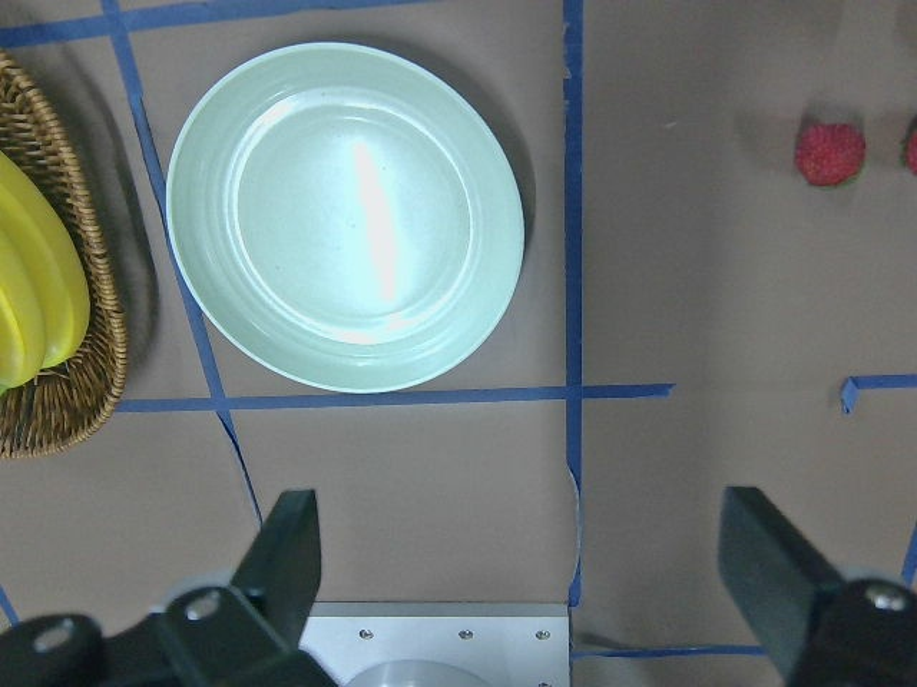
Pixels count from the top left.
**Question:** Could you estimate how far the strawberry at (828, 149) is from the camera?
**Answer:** 32.8cm

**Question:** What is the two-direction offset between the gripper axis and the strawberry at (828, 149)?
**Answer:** Right 16.1cm and up 9.6cm

